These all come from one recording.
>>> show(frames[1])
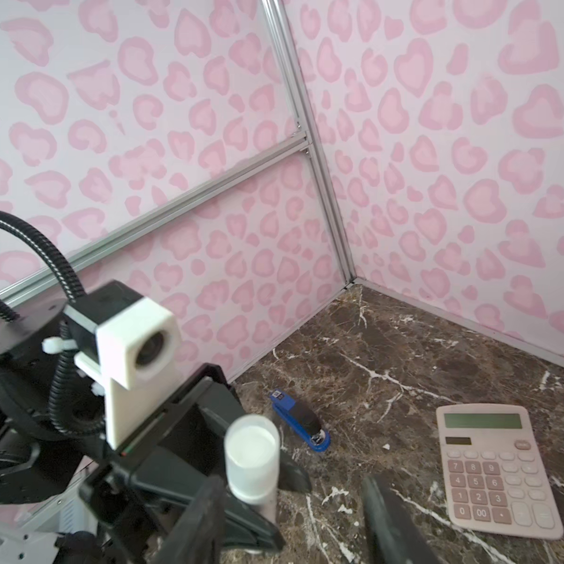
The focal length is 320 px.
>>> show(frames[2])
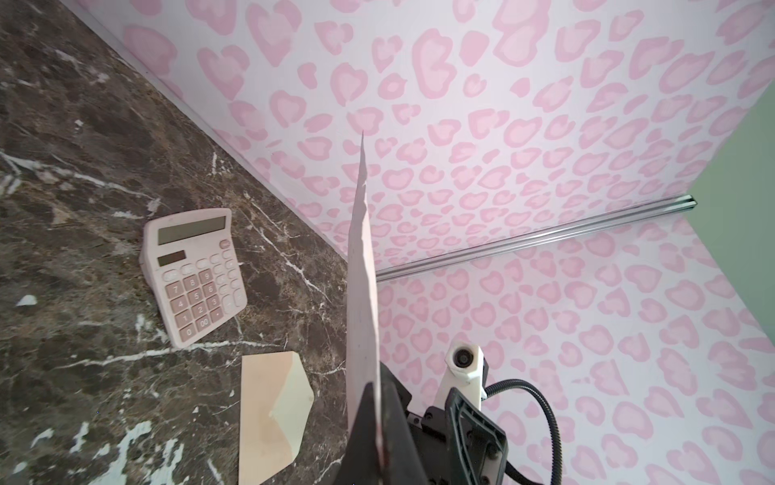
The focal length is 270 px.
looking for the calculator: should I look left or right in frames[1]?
right
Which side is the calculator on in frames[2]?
left
